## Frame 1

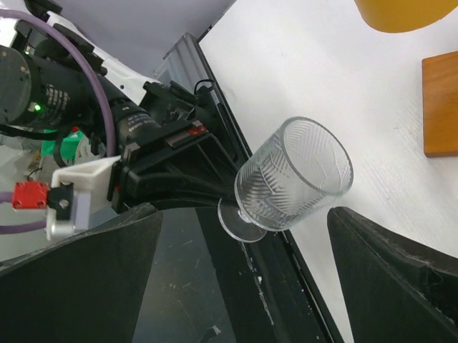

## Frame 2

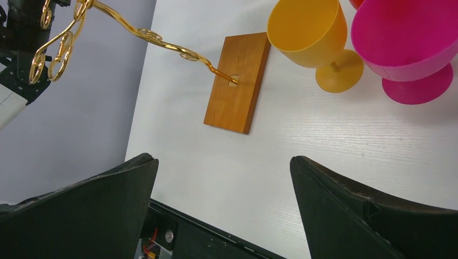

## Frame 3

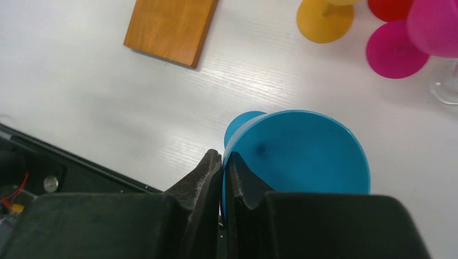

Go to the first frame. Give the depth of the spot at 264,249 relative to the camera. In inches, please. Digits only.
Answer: 18.1
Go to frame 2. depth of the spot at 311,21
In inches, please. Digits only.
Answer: 11.6
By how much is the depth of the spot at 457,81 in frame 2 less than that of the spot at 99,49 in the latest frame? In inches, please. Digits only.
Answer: 4.2
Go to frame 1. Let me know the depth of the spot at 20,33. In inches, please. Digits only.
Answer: 13.0
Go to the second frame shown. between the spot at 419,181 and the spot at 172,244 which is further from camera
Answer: spot at 172,244
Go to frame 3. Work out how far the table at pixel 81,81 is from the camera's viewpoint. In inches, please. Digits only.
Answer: 15.8
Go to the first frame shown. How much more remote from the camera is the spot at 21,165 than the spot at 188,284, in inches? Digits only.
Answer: 73.2
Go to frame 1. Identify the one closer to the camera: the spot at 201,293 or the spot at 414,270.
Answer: spot at 414,270
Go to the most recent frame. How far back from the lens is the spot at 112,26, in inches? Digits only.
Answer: 15.2
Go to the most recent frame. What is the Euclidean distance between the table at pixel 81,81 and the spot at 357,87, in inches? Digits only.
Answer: 17.3
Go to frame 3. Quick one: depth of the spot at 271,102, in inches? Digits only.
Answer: 13.2
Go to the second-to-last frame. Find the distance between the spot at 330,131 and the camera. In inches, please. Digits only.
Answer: 14.8
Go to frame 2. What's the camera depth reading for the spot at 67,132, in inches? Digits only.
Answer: 28.0
